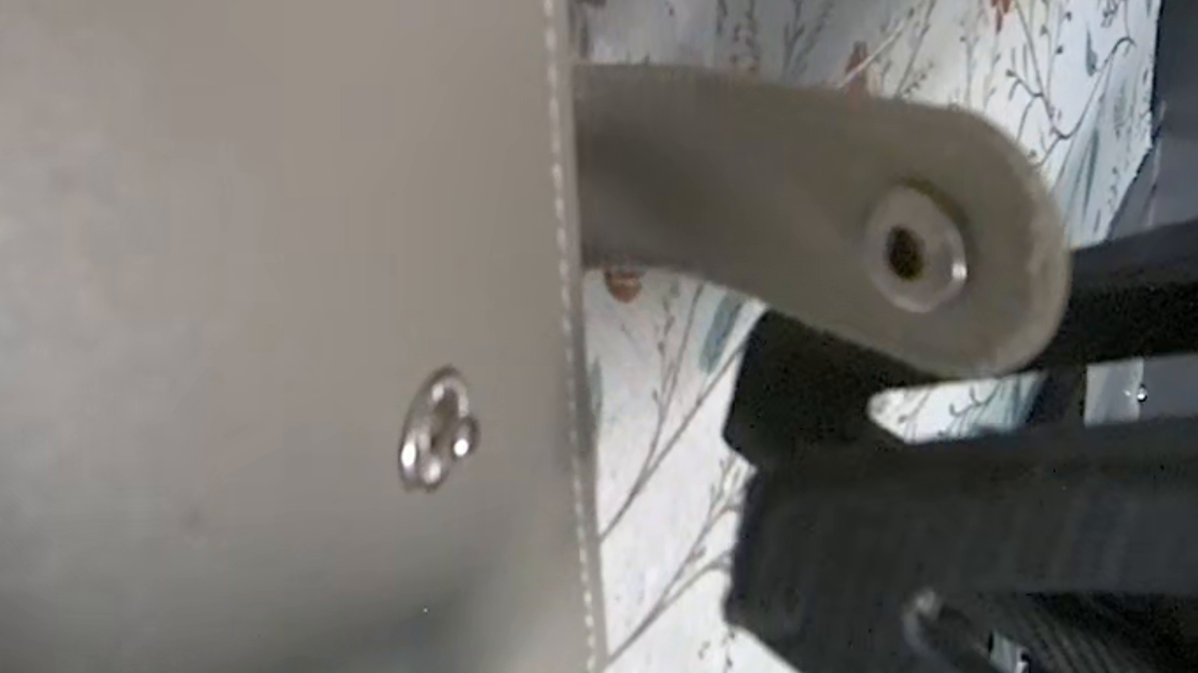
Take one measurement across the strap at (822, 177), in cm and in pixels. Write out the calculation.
True size ≈ 1.9 cm
Opposite edges: (801, 323), (835, 89)
Size in pixels = √((835 − 801)² + (323 − 89)²) = 236 px
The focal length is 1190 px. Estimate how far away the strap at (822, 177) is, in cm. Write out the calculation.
Depth = focal length × true size / size in pixels = 1190 × 1.9 / 236 = 9.6 cm
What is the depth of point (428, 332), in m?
0.089
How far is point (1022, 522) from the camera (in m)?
0.094
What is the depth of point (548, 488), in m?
0.109
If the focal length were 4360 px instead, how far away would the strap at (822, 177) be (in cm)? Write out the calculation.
Depth = focal length × true size / size in pixels = 4360 × 1.9 / 236 = 35.1 cm
